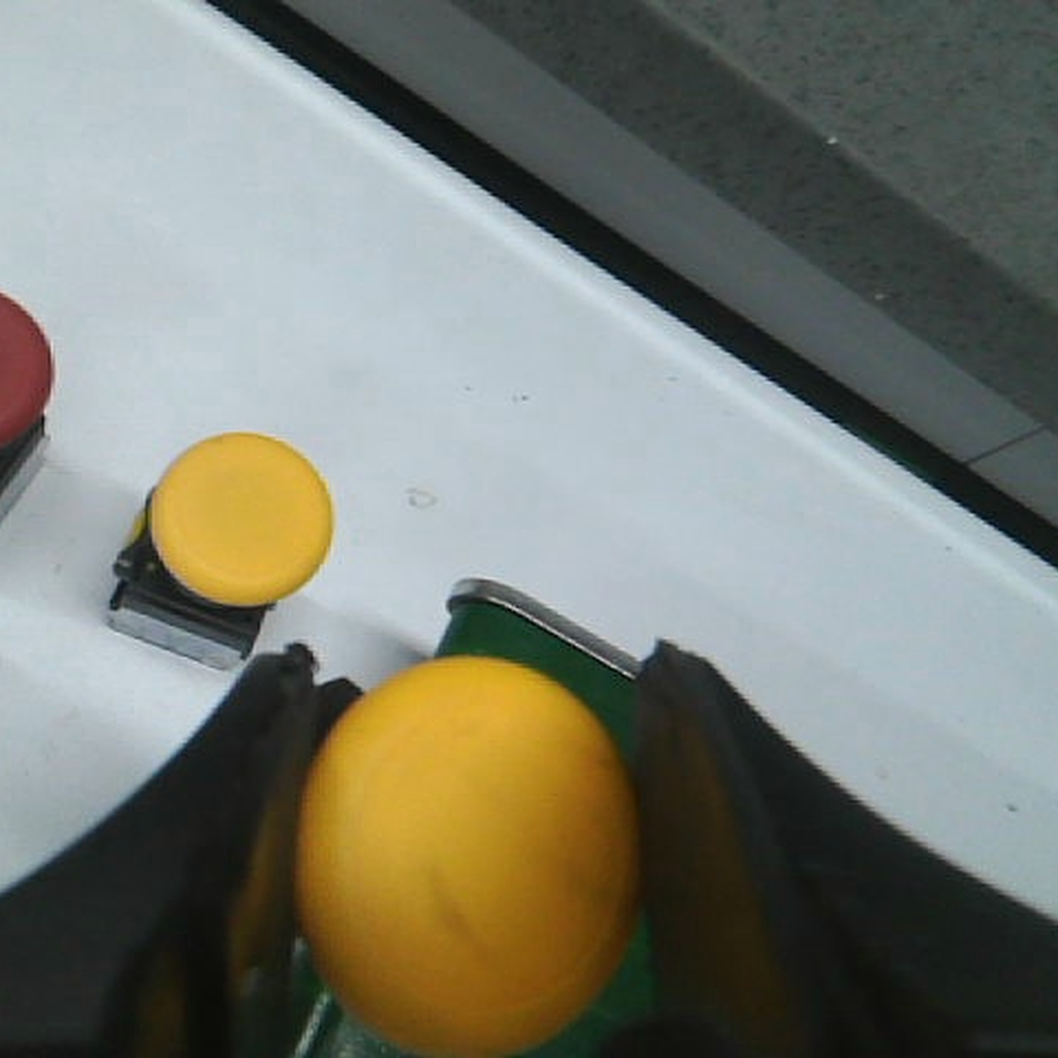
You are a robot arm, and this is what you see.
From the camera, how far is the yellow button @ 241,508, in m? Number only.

0.230

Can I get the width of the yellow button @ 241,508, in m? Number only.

0.038

